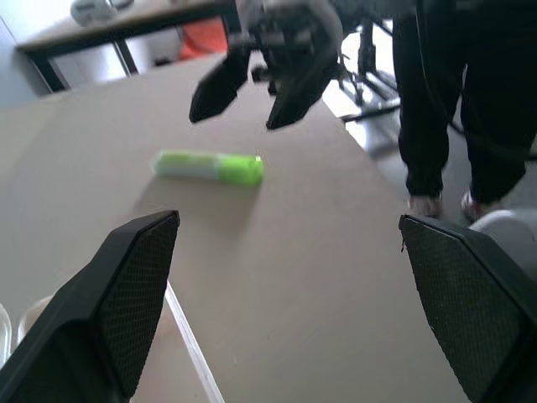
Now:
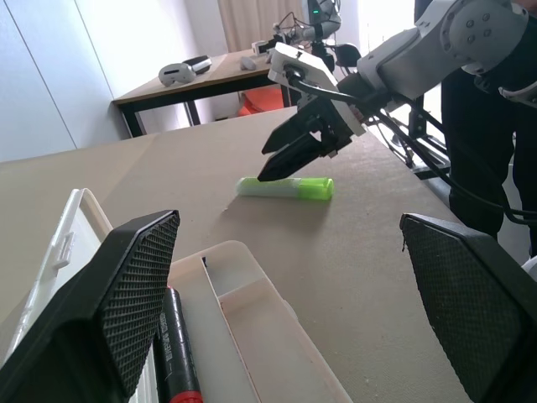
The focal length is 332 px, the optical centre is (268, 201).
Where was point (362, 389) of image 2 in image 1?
out of view
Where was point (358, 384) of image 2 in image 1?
out of view
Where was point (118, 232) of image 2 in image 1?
on the gripper
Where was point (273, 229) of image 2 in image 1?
[195, 223]
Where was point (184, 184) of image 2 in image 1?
[94, 162]
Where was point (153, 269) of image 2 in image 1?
on the gripper
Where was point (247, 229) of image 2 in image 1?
hidden
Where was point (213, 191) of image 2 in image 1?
[128, 171]
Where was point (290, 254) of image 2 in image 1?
[213, 260]
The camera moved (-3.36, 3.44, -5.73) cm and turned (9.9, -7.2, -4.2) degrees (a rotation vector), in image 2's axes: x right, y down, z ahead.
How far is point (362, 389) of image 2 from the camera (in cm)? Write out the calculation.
In image 1: out of view, so can't triangulate
Depth by eye: about 17.1 cm
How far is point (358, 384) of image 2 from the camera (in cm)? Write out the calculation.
In image 1: out of view, so can't triangulate
Depth by eye: about 17.4 cm
